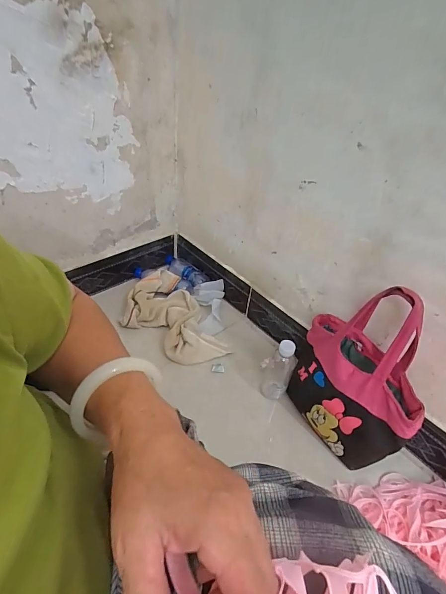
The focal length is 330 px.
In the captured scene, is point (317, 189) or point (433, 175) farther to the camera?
point (317, 189)

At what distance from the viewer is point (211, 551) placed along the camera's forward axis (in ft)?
0.538

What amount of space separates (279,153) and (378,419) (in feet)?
1.793

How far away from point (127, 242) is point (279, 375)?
554mm

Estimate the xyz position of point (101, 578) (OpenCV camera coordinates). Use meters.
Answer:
(-0.081, 0.188, 0.221)

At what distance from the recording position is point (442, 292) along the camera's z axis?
550mm

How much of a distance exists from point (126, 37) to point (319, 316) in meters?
0.685

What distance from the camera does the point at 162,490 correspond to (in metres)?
0.178

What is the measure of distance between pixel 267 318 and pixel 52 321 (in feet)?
2.259

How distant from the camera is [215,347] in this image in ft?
2.825

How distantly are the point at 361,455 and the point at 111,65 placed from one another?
0.927 meters

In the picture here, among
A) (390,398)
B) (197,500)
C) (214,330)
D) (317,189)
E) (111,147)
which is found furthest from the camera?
(214,330)

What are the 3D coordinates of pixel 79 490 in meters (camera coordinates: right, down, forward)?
(-0.103, 0.139, 0.237)

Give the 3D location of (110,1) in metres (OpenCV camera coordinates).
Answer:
(-0.214, -0.563, 0.631)

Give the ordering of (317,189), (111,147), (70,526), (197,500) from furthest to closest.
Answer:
(111,147) > (317,189) > (70,526) > (197,500)

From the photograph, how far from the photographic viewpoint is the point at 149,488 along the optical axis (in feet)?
0.588

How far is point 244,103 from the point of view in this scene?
688 millimetres

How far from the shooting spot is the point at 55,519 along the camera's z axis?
211 mm

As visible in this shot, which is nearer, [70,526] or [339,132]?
[70,526]

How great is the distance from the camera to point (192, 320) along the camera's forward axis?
2.874 ft

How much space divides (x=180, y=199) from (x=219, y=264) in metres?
0.218

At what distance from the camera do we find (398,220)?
548mm

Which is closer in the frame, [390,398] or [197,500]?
[197,500]
